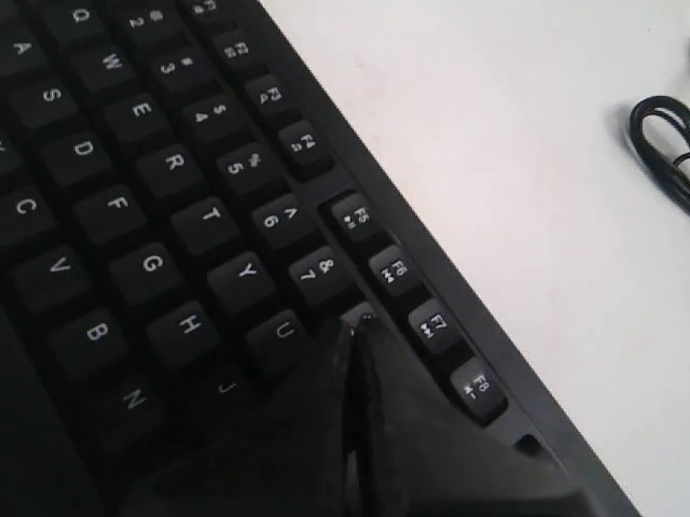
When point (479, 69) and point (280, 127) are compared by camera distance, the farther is point (479, 69).
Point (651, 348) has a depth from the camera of 19.2 centimeters.
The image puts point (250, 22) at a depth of 17.6 centimeters.
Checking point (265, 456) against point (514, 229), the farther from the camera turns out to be point (514, 229).
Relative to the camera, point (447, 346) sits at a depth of 14.5 centimeters.
